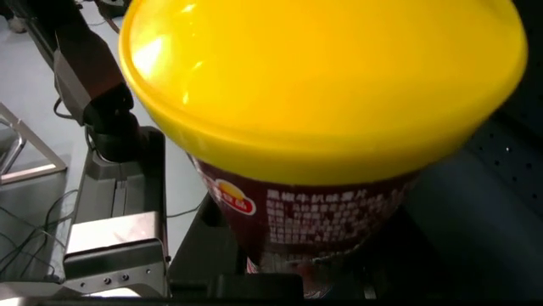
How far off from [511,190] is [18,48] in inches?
140.20

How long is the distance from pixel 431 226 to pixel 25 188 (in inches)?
79.24

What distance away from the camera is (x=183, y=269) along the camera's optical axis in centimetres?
7.4

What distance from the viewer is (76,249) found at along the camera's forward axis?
1.389ft

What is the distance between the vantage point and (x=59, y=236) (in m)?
1.372

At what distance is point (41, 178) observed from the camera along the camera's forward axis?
159.6 cm

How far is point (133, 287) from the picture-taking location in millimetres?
418

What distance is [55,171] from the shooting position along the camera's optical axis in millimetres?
1620

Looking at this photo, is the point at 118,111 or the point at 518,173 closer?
the point at 518,173

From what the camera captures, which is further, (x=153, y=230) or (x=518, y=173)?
(x=153, y=230)

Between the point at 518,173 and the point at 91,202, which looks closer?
the point at 518,173

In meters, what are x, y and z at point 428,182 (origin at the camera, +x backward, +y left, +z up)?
(-0.326, -0.185, -0.034)

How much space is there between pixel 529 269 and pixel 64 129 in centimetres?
227.5

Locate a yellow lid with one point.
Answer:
[322, 110]

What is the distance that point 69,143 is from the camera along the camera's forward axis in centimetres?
176.1

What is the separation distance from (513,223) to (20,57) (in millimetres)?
3396

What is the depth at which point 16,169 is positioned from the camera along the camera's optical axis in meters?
1.622

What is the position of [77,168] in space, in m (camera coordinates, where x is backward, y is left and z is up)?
(-1.625, 1.134, -0.090)
